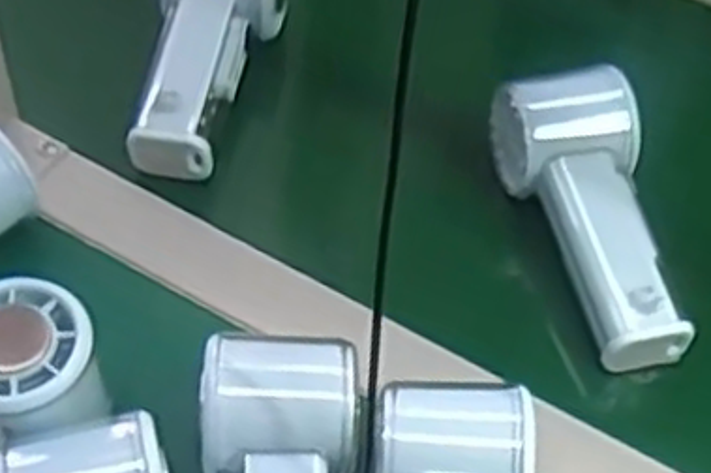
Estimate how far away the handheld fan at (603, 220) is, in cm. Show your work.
Endpoints: (550, 75), (624, 372)
True span ~ 14.1 cm
Span in pixels = sqrt((624 - 550)**2 + (372 - 75)**2) = 306 px
Focal length ~ 1190 px
Depth = focal length * true span / span in pixels = 1190 * 14.1 / 306 = 54.8 cm
